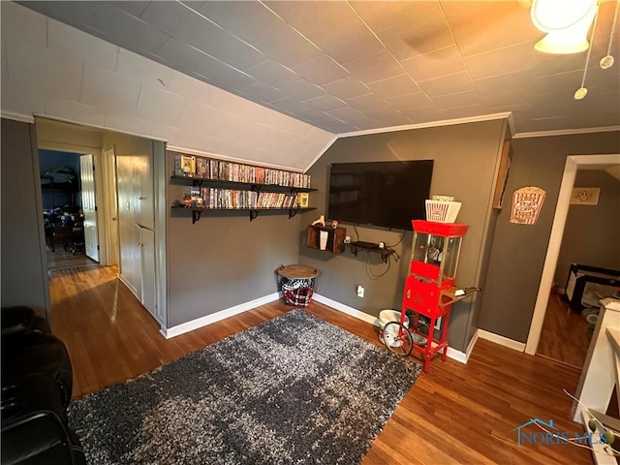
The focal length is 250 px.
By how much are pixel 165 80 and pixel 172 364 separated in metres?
2.24

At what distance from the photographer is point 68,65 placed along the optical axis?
1.44 meters

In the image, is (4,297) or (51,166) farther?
(51,166)

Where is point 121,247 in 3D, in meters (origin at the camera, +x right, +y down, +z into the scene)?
(-2.86, 0.23, 3.73)

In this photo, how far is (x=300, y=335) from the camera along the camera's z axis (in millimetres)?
2660

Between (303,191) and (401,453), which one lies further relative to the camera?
(303,191)

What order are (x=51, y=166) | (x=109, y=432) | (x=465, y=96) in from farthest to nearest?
(x=51, y=166) > (x=465, y=96) > (x=109, y=432)

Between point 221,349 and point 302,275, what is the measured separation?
1.29m

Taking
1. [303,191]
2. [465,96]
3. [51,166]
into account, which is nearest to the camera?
[465,96]

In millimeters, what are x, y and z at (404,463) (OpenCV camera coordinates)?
(556, 1361, 1446)

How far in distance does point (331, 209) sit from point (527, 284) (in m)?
2.32

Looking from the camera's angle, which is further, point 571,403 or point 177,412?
point 571,403

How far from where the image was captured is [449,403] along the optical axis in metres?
1.91

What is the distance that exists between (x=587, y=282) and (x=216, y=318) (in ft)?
17.4

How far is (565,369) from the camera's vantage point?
7.96ft

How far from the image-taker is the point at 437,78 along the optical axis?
64.1 inches

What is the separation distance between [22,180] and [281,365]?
234cm

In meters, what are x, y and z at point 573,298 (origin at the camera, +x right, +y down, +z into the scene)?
(4.11, 1.03, 3.82)

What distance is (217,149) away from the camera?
2.54 m

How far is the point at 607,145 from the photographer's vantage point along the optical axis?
2.22 meters

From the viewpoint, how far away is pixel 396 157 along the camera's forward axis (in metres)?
2.75

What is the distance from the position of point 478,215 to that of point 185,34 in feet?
8.55

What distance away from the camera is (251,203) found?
2.88 meters
